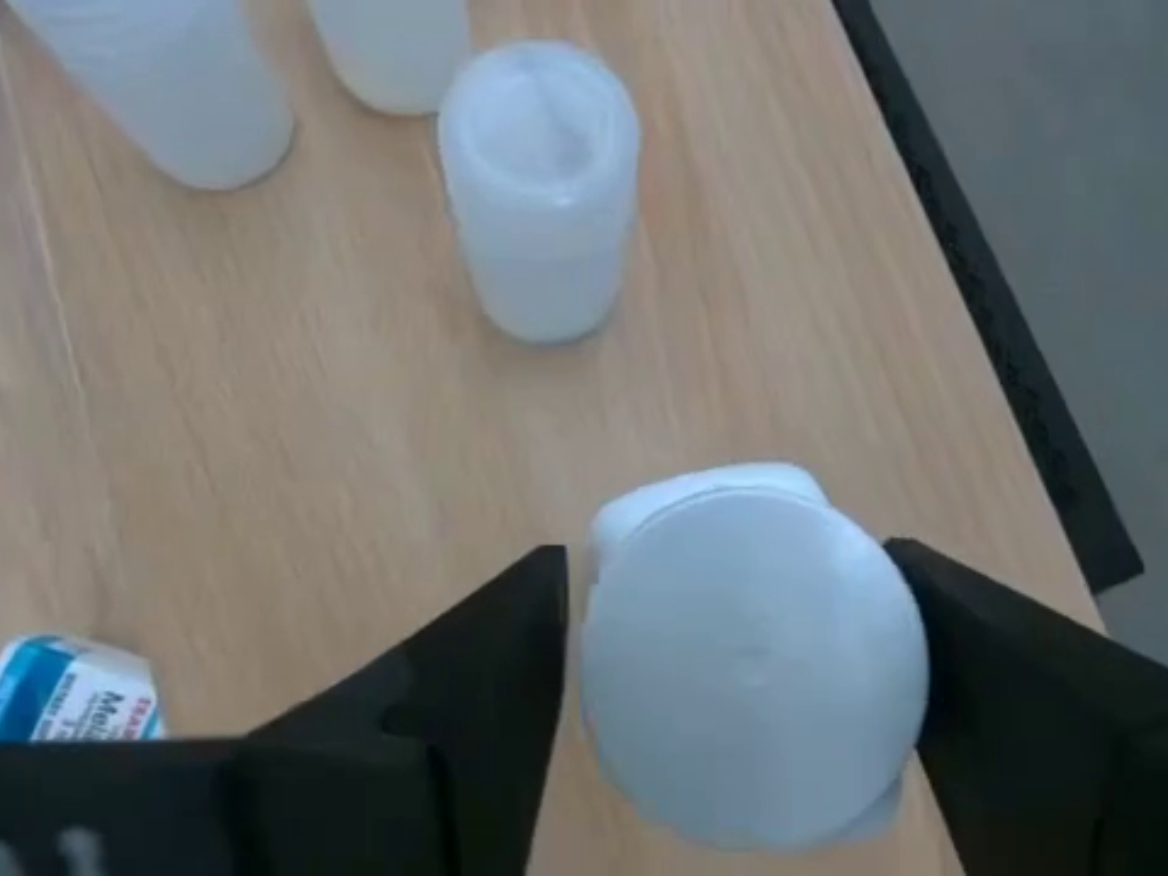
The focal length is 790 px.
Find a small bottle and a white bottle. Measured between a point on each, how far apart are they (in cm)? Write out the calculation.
Small bottle: pixel (397, 40), depth ≈ 16.3 cm
White bottle: pixel (536, 122), depth ≈ 12.1 cm
Offset in the image plane ≈ 4.9 cm
Depth offset = 16.3 − 12.1 = 4.2 cm
Distance = √(offset in the image plane² + depth offset²) = √(4.9² + 4.2²) = 6.5 cm
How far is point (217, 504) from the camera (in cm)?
16.3
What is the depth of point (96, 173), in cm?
17.4
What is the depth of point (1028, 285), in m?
1.222
